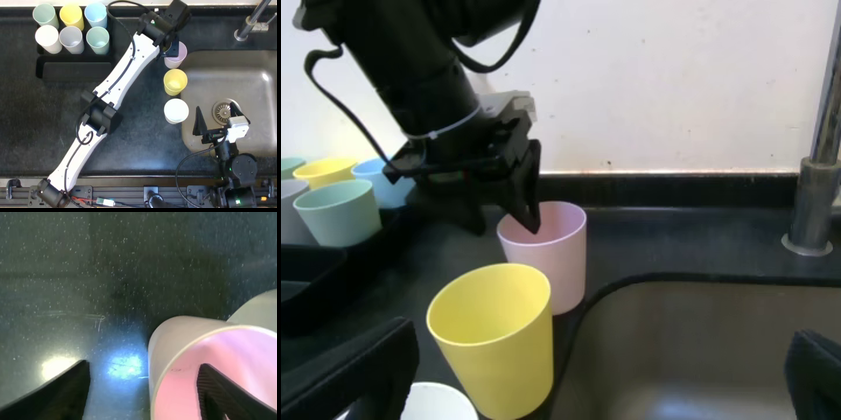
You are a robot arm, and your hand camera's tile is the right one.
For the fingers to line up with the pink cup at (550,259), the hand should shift 4.7 cm left.
